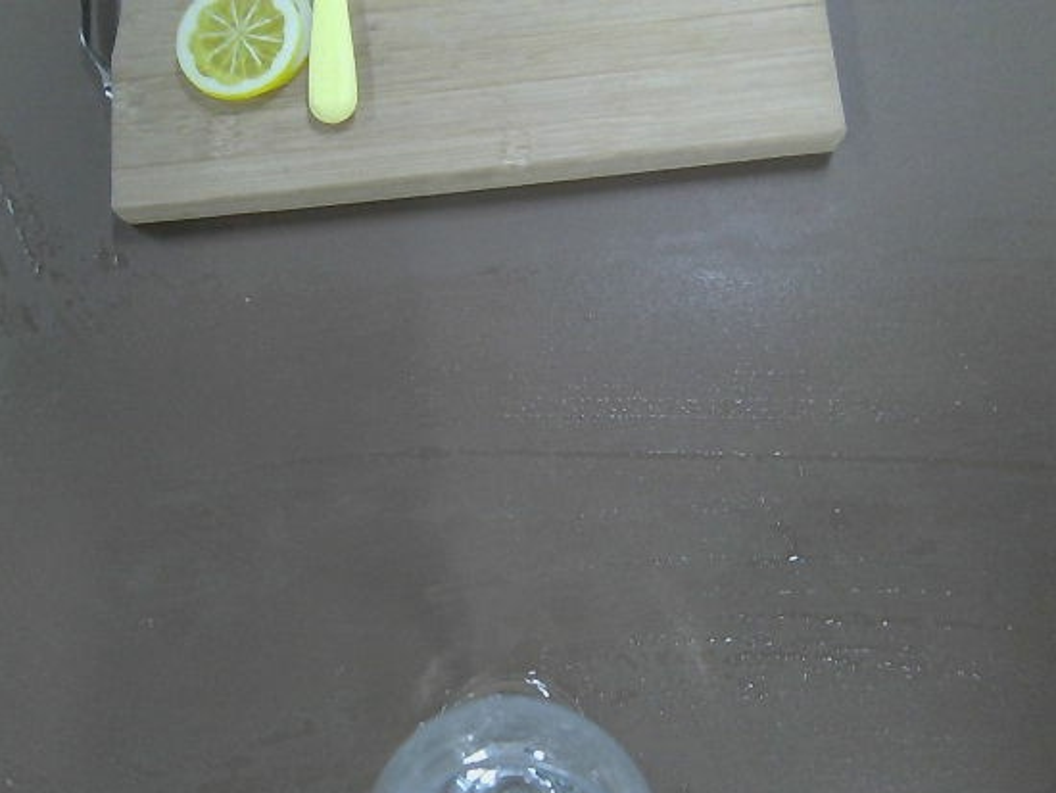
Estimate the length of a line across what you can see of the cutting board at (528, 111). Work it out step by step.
Physical size ≈ 33.0 cm
Endpoints: (112, 111), (841, 111)
Size in pixels = 841 − 112 = 729 px
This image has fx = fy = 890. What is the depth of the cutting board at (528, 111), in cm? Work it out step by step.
Distance = focal length × physical size / size in pixels = 890 × 33.0 / 729 = 40.3 cm
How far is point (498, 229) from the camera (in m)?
0.406
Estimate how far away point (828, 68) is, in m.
0.391
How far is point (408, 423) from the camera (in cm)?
39.4
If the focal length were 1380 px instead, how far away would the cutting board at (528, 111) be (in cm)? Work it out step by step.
Distance = focal length × physical size / size in pixels = 1380 × 33.0 / 729 = 62.5 cm
